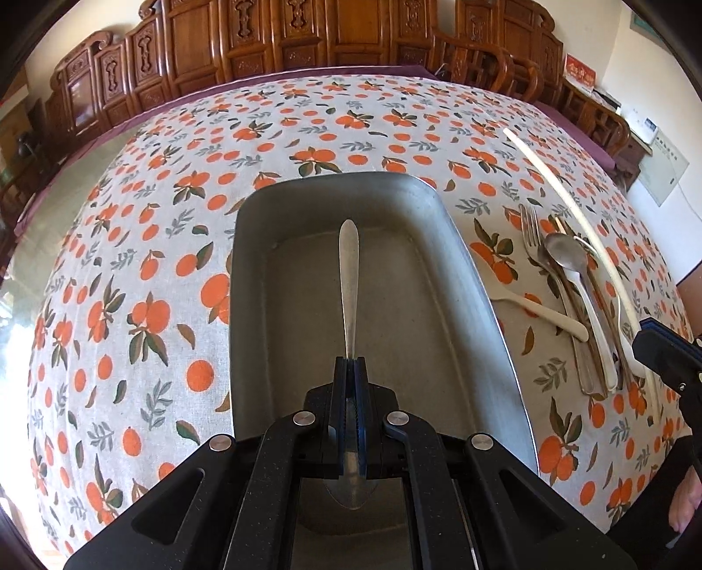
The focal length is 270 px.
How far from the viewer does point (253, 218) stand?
0.502 ft

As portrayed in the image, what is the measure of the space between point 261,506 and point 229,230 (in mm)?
207

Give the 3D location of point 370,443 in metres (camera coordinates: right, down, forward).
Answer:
(0.006, 0.043, 0.072)

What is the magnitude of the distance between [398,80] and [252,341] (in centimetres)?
58.1

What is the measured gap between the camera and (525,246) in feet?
0.68

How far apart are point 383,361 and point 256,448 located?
0.325ft

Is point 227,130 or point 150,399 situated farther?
point 227,130

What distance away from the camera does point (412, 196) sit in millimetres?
170

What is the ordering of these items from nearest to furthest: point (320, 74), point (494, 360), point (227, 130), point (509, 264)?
point (494, 360) < point (509, 264) < point (227, 130) < point (320, 74)

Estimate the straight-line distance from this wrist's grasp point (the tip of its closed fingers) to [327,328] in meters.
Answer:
0.04

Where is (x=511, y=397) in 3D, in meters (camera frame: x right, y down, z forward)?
(0.074, 0.046, 0.102)

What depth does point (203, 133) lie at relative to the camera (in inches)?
11.89

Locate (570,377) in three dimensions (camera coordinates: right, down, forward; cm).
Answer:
(16.9, 6.1, 15.0)

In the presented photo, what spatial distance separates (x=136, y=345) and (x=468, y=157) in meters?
0.39

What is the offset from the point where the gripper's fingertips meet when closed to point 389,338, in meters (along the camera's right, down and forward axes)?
(0.024, -0.010, 0.033)

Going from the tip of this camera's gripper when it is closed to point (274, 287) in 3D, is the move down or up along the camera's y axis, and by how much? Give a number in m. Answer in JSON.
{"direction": "up", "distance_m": 0.042}

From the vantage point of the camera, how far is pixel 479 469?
5.4 centimetres

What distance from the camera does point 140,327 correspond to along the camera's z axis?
6.34 inches

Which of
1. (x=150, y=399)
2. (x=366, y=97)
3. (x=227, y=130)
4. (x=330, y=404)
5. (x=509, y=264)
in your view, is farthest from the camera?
(x=366, y=97)

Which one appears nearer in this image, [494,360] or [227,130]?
[494,360]

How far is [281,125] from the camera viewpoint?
29.6 centimetres

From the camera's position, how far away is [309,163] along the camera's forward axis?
0.817 ft

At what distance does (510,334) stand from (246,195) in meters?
0.25

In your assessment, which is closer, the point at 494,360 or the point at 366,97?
the point at 494,360

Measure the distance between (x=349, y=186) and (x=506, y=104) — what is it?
1.917ft

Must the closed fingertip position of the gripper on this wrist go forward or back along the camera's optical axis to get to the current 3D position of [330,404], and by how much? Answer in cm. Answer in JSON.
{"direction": "back", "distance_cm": 4.0}

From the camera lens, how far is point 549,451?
12.5cm
